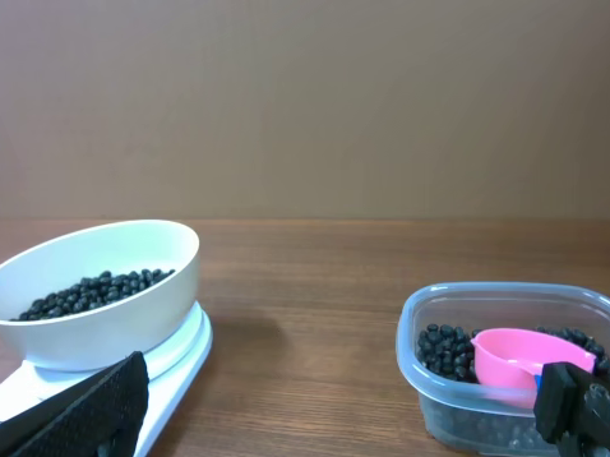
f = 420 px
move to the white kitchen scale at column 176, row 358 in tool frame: left 14.2cm, down 16.3cm and forward 18.8cm
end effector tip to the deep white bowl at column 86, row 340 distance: 26.8cm
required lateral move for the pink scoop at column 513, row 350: right
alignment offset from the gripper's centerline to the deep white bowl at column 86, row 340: left 18.4cm and down 11.8cm
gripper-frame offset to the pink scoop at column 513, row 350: right 11.9cm, down 13.4cm and forward 16.5cm
